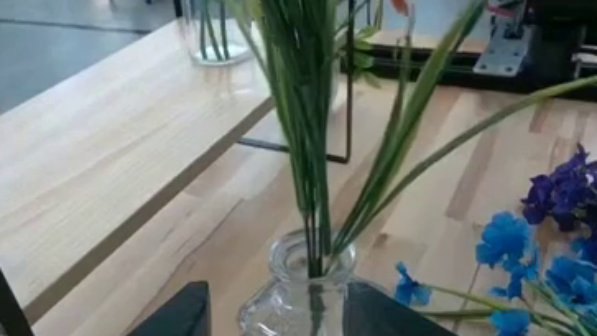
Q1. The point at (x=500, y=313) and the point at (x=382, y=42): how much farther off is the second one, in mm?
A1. About 497 mm.

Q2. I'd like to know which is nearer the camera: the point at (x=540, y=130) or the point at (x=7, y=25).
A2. The point at (x=540, y=130).

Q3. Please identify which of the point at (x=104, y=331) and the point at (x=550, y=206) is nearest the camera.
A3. The point at (x=104, y=331).

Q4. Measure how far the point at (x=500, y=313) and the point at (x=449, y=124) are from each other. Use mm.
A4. About 311 mm.

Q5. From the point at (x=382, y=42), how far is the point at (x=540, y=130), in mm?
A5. About 325 mm.

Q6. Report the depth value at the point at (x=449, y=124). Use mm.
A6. About 649 mm.

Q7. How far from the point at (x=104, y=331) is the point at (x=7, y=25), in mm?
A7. About 4503 mm.

